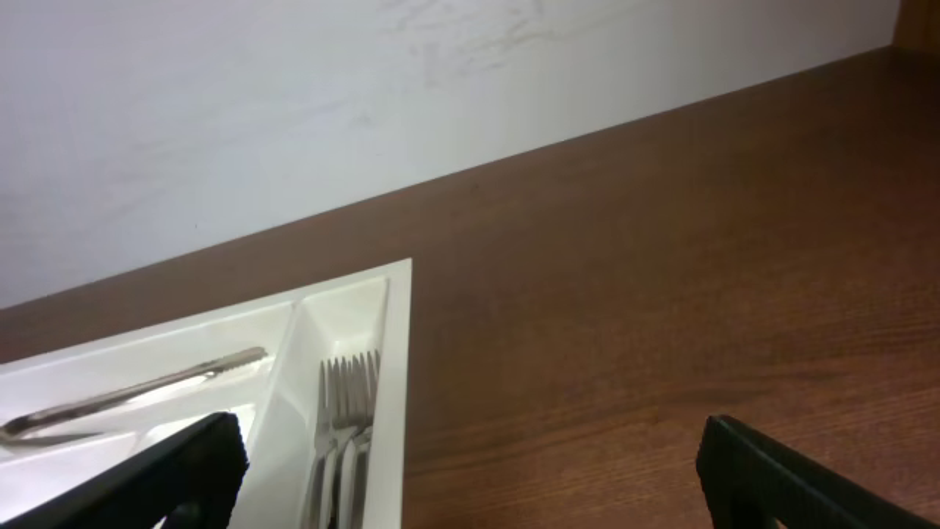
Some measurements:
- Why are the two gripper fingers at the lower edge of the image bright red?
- The gripper fingers are not bright red; they are black.
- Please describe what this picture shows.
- The picture shows a white compartmented tray holding forks and other metal utensils on a brown wood-grain surface beside a pale wall, with two dark gripper fingers visible at the lower edge.
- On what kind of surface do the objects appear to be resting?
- They appear to be resting on a dark brown surface with a wood-like grain.
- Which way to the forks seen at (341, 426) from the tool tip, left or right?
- left
